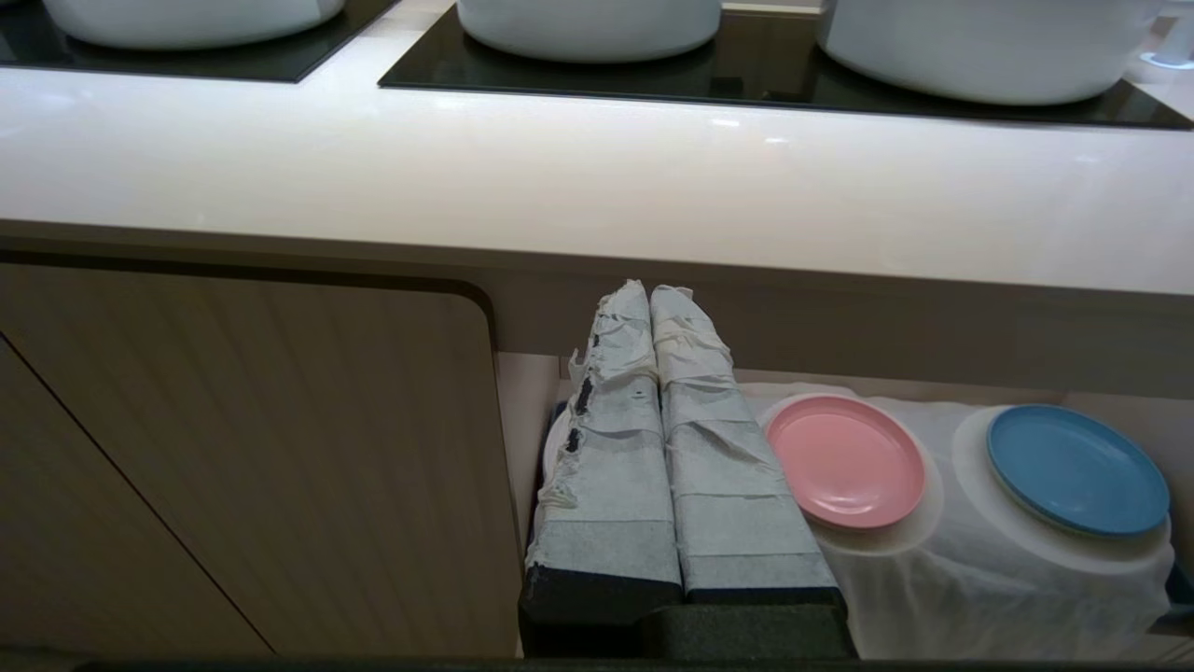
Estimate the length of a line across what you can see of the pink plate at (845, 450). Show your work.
Real span: about 19.4 cm
Endpoints: (821, 395), (880, 527)
Span in pixels = sqrt((880 - 821)^2 + (527 - 395)^2) = 145 px
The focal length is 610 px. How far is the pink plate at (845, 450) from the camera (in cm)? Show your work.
Depth = focal length * real span / span in pixels = 610 * 19.4 / 145 = 81.6 cm
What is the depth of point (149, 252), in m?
0.45
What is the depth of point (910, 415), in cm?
89.4
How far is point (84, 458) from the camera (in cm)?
62.0
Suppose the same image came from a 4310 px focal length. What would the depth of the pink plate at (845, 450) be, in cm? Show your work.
Depth = focal length * real span / span in pixels = 4310 * 19.4 / 145 = 576.6 cm
